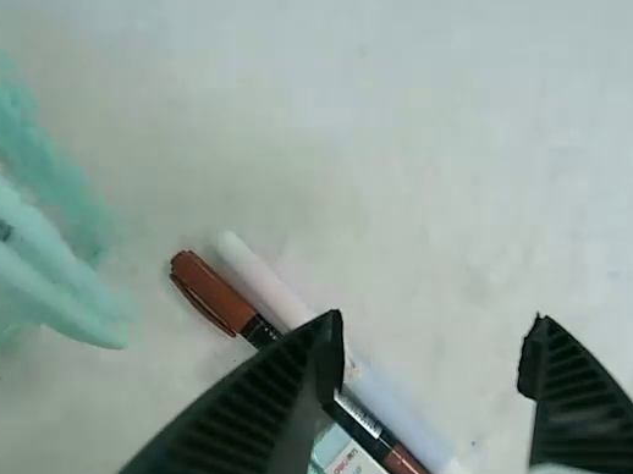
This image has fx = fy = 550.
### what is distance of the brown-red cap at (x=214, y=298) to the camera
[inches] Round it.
9 inches

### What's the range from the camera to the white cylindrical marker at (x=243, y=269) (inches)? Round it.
9 inches

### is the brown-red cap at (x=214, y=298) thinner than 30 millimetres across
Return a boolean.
True

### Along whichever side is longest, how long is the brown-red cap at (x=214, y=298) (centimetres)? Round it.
4 centimetres

